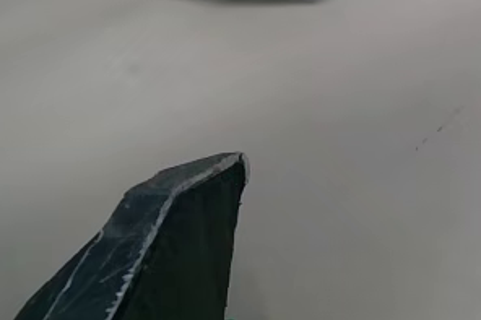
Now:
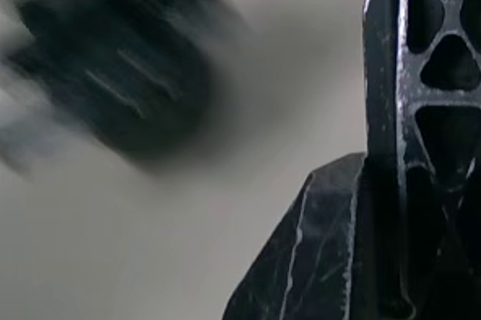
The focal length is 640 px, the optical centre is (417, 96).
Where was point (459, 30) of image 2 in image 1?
moved
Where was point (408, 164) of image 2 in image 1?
moved
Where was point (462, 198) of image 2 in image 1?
moved
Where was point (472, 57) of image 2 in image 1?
moved
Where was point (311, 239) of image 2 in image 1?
on the gripper
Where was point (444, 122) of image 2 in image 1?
moved
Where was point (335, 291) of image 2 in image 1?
on the gripper
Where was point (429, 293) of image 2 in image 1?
moved
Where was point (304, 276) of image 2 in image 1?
on the gripper
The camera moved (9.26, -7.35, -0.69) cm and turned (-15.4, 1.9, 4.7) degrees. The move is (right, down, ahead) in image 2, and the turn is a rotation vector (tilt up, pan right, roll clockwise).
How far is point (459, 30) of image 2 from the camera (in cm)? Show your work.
Match in image 1: it moved, so can't triangulate
Estimated depth ~ 8.2 cm
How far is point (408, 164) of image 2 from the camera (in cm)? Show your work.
Match in image 1: it moved, so can't triangulate
Estimated depth ~ 8.5 cm
